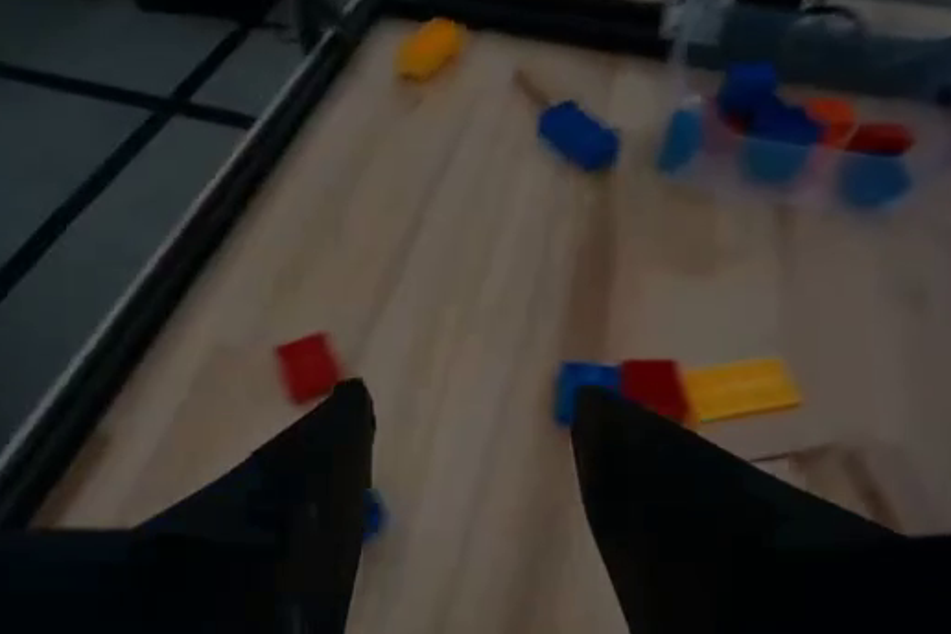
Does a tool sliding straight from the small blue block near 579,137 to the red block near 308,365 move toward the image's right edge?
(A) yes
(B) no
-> (B)
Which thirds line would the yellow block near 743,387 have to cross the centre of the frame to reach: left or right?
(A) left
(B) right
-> (A)
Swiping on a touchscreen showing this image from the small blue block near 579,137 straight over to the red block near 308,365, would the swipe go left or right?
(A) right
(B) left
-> (B)
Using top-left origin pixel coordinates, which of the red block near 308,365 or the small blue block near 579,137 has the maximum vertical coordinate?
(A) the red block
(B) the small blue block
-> (A)
